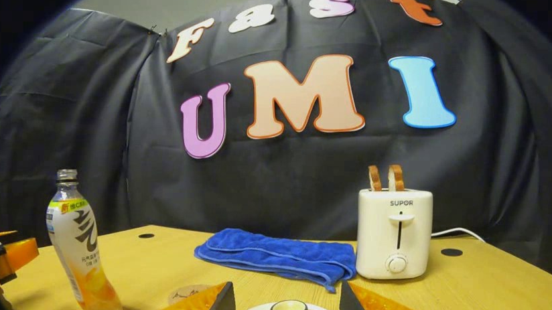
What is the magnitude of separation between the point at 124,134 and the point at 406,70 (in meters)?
1.236

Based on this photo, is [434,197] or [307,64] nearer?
[434,197]

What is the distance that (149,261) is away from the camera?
1.245 feet

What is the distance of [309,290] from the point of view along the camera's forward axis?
0.277 m

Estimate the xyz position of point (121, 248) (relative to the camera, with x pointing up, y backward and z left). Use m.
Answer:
(-0.273, -0.444, 0.453)

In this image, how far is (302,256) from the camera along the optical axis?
37.3 centimetres

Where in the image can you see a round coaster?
(187, 293)

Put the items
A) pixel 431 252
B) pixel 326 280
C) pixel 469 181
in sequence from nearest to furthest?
pixel 326 280 → pixel 431 252 → pixel 469 181

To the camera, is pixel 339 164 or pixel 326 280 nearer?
pixel 326 280

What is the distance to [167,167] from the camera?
0.876 meters

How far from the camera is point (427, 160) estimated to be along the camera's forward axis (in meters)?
0.521

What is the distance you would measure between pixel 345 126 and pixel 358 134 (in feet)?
0.170

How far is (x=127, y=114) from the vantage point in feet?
3.001

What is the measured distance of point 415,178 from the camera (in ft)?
1.734

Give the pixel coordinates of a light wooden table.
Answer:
[485, 288]

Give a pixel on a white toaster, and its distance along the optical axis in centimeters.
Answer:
(394, 233), 28.6 centimeters

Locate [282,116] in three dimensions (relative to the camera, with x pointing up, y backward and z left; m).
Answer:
(0.150, -0.717, -0.020)

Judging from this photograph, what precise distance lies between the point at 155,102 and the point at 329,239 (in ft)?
3.509

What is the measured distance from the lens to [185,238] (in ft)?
2.027

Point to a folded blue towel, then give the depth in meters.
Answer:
(277, 256), 0.378 meters

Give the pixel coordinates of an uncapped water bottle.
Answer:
[80,248]

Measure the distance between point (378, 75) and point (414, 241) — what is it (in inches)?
23.60
